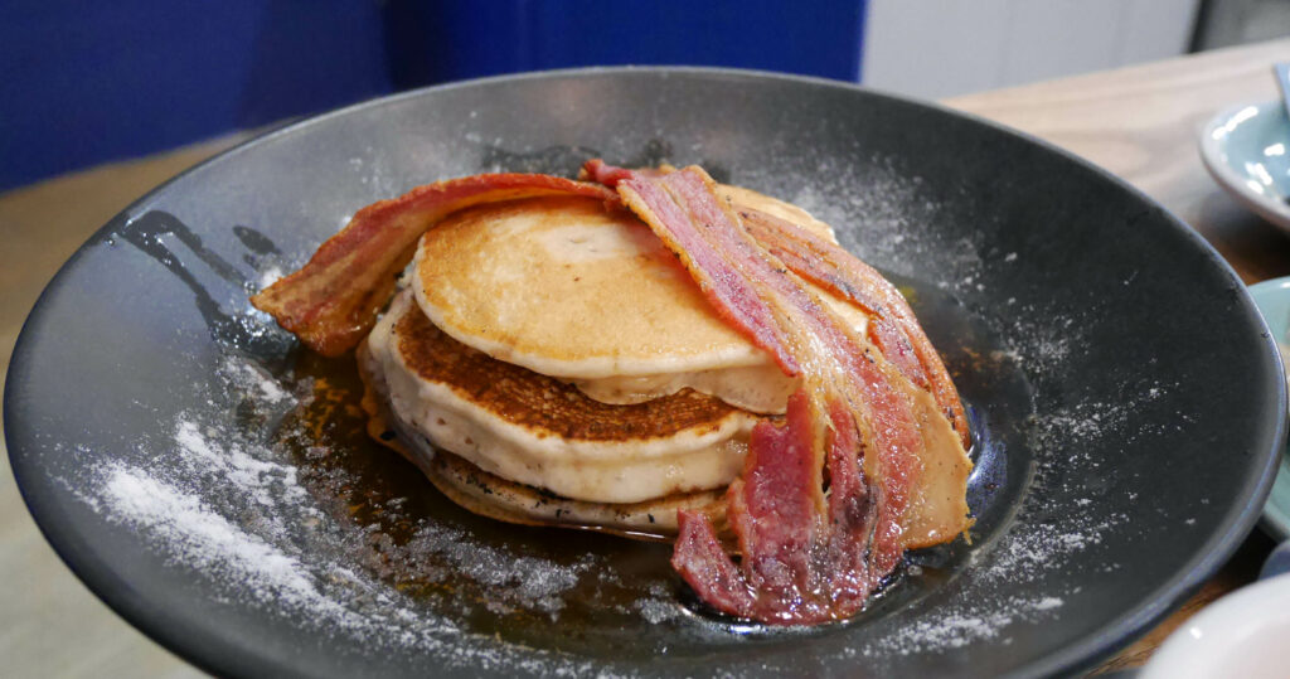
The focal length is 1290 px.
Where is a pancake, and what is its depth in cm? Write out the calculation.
Location: (592, 304)
Edge pixels: (418, 250), (859, 330)
Span in the image = √((859 - 418)² + (330 - 250)²) = 448 px
True span ≈ 10.2 cm
Depth = focal length · true span / span in the image = 1290 · 10.2 / 448 = 29.4 cm
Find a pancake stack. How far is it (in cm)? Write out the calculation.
Location: (571, 368)
Edge pixels: (374, 331), (958, 451)
Span in the image = √((958 - 374)² + (451 - 331)²) = 596 px
True span ≈ 13.4 cm
Depth = focal length · true span / span in the image = 1290 · 13.4 / 596 = 29.0 cm
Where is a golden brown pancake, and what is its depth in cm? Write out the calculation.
Location: (549, 421)
Edge pixels: (360, 359), (736, 471)
Span in the image = √((736 - 360)² + (471 - 359)²) = 392 px
True span ≈ 8.7 cm
Depth = focal length · true span / span in the image = 1290 · 8.7 / 392 = 28.6 cm
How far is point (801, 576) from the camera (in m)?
0.264
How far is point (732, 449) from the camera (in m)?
0.288
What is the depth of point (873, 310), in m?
0.302
